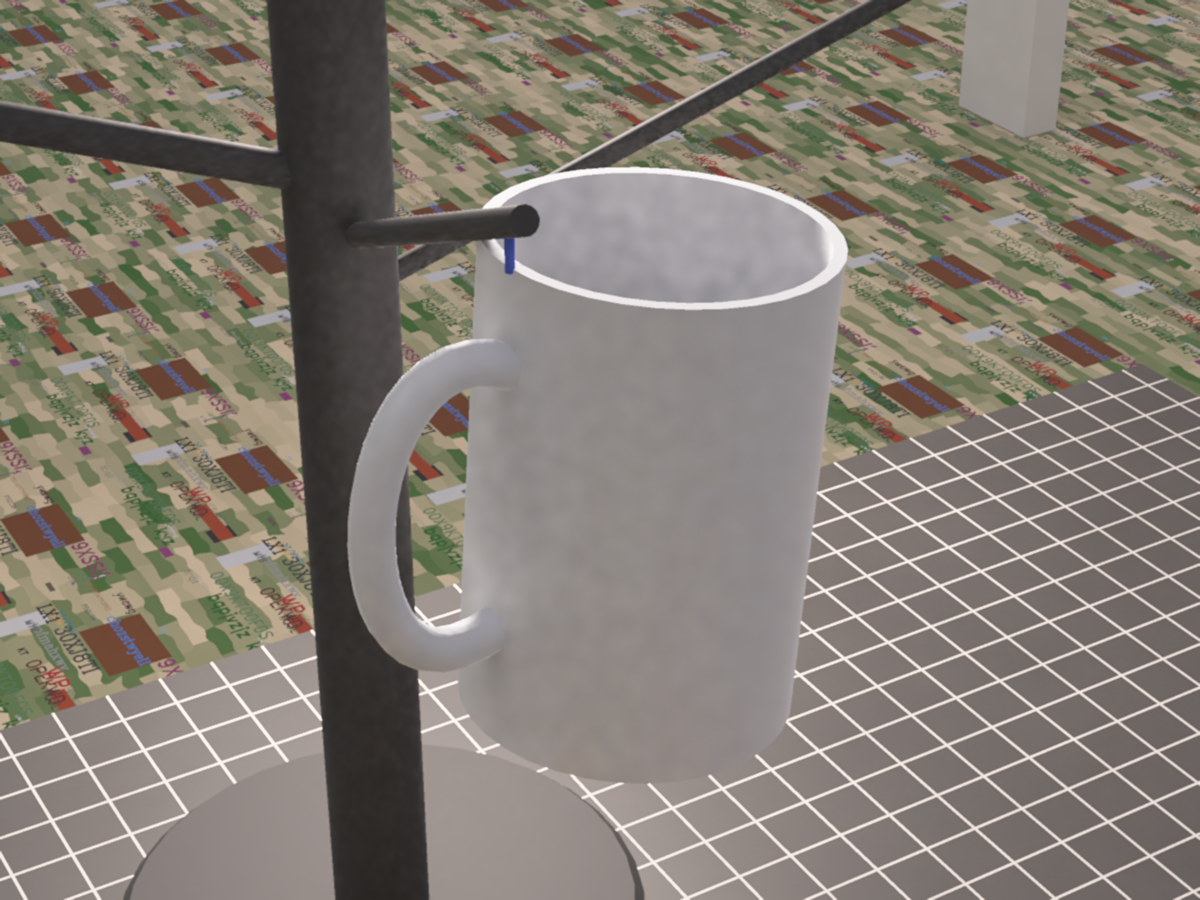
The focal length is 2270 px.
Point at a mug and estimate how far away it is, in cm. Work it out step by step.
Pixel: (624, 473)
Edges: (549, 768), (624, 168)
Apparent size = sqrt((624 - 549)**2 + (768 - 168)**2) = 605 px
True size ~ 13.6 cm
Depth = focal length * true size / apparent size = 2270 * 13.6 / 605 = 51.0 cm
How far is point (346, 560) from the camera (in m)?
0.60
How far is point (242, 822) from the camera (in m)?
0.71
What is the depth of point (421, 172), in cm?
291.3
